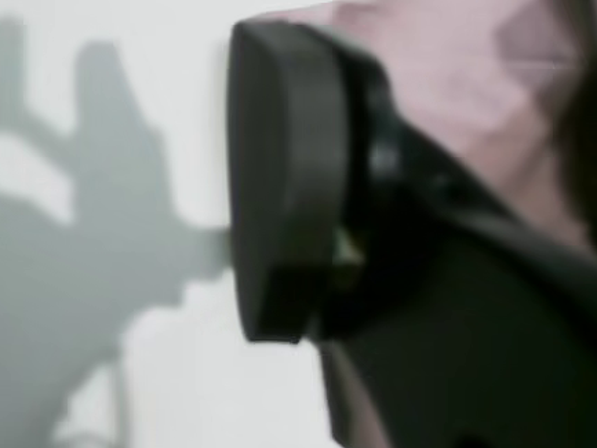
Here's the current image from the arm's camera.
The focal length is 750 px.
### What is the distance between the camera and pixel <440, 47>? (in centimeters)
around 27.2 cm

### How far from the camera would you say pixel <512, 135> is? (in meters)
around 0.273 m

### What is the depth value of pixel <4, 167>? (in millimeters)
around 256 mm

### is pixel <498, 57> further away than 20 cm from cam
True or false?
true

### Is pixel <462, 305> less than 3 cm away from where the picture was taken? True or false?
false

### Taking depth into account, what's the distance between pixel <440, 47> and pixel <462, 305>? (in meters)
around 0.207 m

